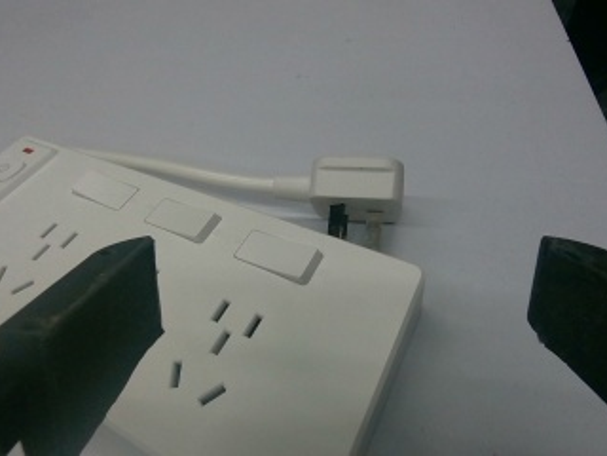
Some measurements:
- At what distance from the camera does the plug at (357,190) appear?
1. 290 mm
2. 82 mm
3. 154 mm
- 3
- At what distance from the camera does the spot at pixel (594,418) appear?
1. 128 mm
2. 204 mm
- 1
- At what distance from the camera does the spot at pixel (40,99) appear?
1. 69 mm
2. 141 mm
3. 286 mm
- 3
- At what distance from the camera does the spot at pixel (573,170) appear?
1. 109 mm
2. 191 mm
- 2
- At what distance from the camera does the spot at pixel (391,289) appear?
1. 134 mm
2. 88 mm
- 1
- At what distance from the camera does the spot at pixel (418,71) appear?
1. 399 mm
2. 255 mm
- 2
